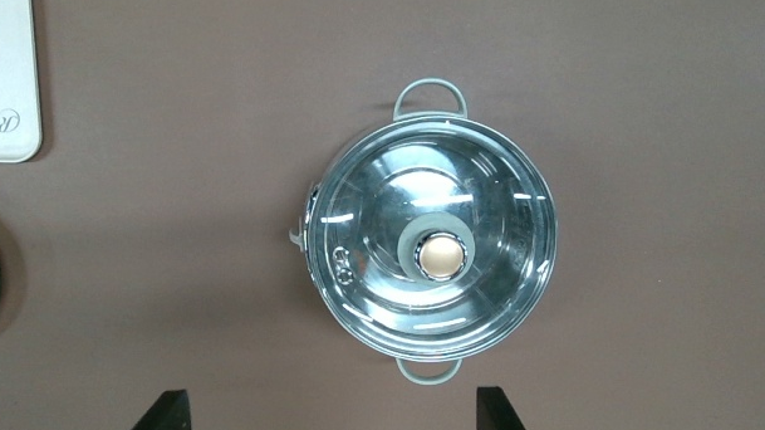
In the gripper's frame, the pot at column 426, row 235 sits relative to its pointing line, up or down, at 0.6 in up.
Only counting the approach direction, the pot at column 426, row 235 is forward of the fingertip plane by 10.5 in.
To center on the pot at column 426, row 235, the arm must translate right.
